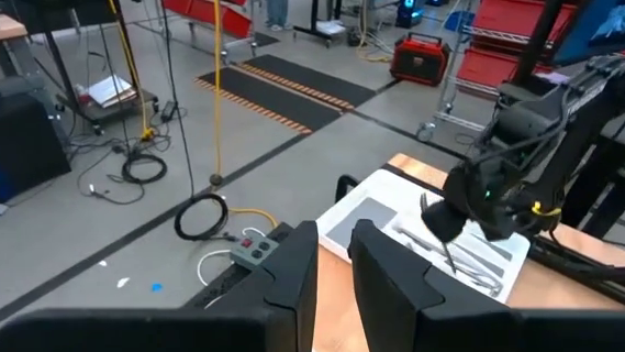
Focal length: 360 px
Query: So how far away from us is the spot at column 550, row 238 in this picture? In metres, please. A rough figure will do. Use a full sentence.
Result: The camera is separated from the spot at column 550, row 238 by 0.8 metres.
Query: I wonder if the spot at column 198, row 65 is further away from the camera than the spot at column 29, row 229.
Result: yes
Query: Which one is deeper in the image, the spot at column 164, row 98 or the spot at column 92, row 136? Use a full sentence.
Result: In this photo, of the spot at column 92, row 136 and the spot at column 164, row 98, the more distant one is the spot at column 164, row 98.
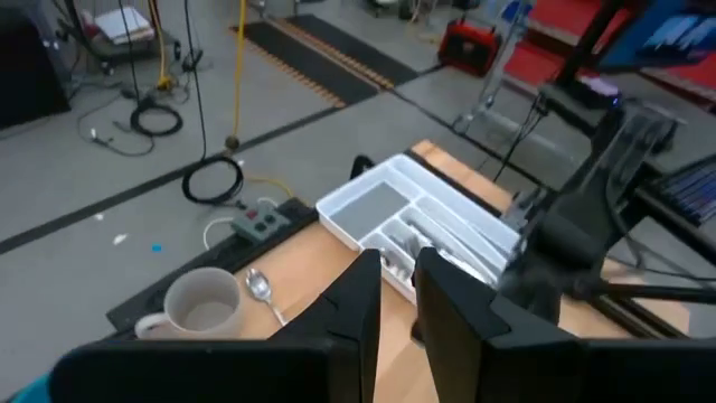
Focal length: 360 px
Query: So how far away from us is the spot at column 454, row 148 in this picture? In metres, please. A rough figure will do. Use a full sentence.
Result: The camera is separated from the spot at column 454, row 148 by 2.7 metres.
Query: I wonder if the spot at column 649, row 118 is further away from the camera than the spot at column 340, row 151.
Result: no
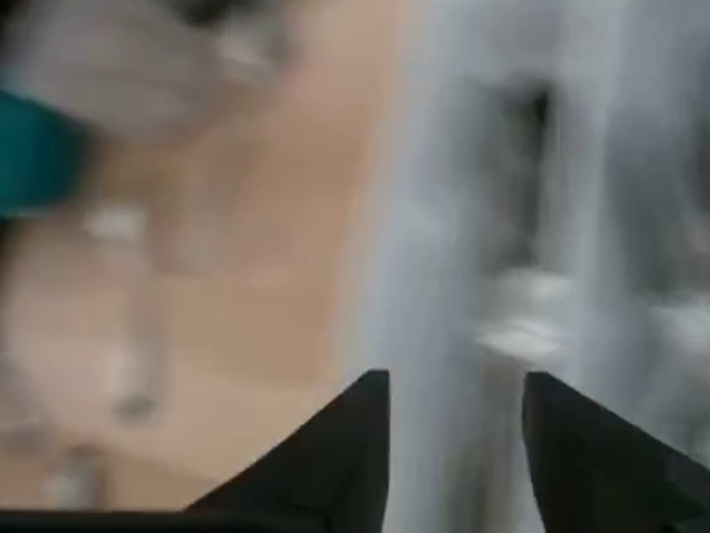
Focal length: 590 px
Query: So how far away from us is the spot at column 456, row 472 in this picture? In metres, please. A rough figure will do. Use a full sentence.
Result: The camera is separated from the spot at column 456, row 472 by 0.2 metres.
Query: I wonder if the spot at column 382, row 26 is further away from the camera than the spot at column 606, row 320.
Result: yes
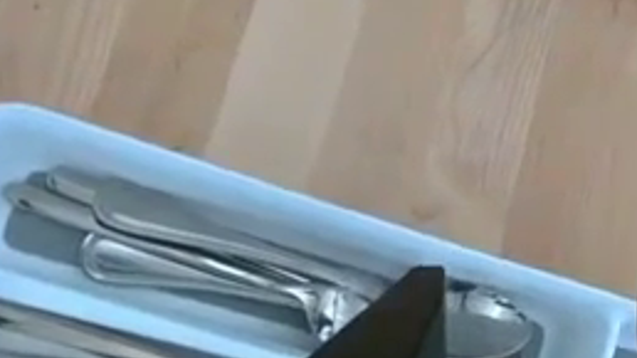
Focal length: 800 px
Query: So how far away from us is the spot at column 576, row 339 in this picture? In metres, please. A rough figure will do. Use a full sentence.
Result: The camera is separated from the spot at column 576, row 339 by 0.3 metres.
